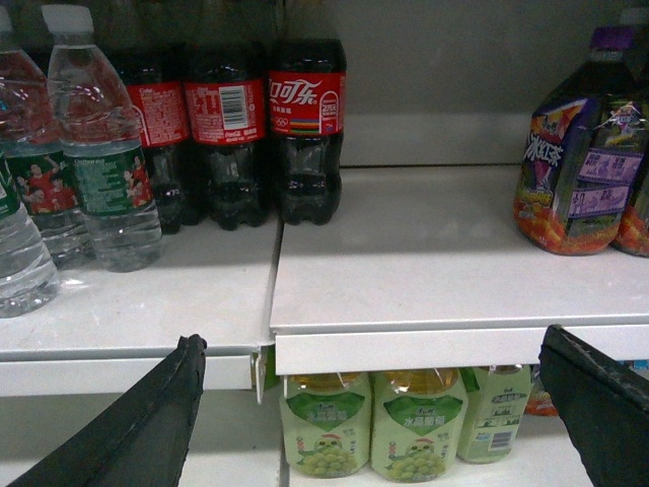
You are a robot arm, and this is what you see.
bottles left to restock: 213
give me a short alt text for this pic Gripper facing shelves of bottled drinks
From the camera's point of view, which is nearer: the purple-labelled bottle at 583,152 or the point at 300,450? the purple-labelled bottle at 583,152
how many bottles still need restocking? 213 bottles
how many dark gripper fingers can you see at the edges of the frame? There are two dark gripper fingers in view.
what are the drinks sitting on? They're on white store-style shelves.
